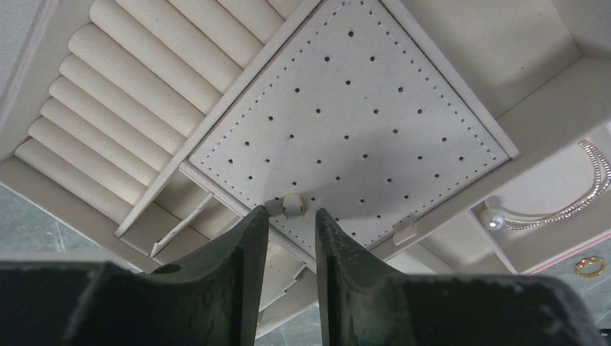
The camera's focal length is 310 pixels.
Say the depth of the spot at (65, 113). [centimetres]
14.3 cm

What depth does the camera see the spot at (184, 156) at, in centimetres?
13.8 cm

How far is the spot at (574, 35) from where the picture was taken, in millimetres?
129 mm

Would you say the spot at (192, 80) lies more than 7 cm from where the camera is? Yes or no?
yes

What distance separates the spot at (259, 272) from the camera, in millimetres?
122 mm

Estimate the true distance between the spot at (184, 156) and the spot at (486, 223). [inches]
7.7 in

